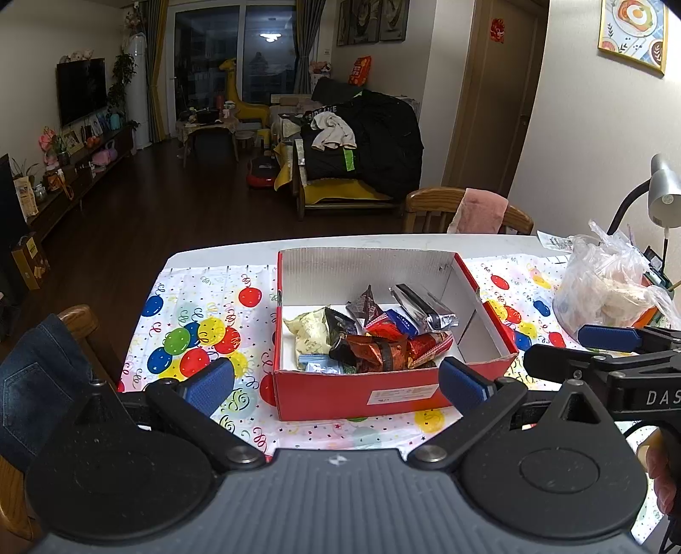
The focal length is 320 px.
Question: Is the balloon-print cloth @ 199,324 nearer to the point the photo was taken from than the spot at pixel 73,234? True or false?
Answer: true

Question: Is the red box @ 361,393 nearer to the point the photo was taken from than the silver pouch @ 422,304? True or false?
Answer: true

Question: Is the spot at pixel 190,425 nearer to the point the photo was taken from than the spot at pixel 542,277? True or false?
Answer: true

